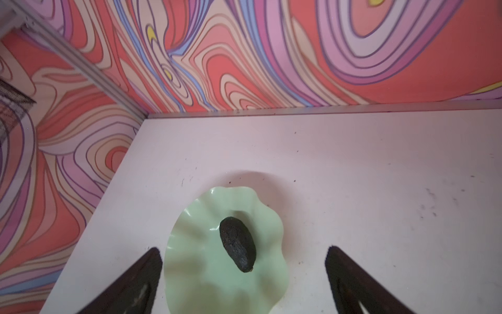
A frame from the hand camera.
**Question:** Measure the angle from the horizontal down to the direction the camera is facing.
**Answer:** 55°

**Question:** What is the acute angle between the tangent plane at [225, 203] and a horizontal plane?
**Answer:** 51°

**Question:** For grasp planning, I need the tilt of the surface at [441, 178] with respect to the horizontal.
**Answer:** 0°

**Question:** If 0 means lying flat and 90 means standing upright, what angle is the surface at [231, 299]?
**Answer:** 46°

